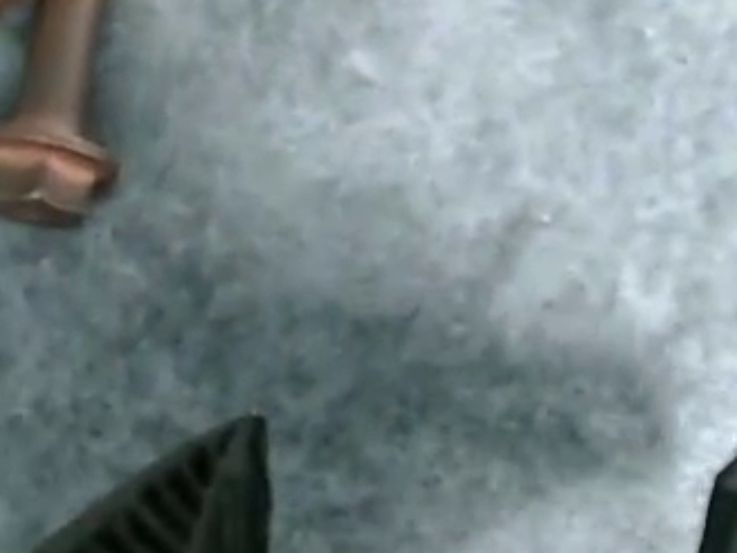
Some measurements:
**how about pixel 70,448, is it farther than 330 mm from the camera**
No.

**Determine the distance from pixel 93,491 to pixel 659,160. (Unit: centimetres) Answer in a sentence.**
The vector from pixel 93,491 to pixel 659,160 has a length of 8.8 cm.

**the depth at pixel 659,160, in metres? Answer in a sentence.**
In this image, the depth of pixel 659,160 is roughly 0.139 m.

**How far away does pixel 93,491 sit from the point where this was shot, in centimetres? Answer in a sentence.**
The range from the camera to pixel 93,491 is 13.6 cm.

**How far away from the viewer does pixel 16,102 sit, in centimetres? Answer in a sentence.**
Pixel 16,102 has a depth from the camera of 13.8 cm.

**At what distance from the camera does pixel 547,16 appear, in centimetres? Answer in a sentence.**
The distance from the camera to pixel 547,16 is 14.2 cm.

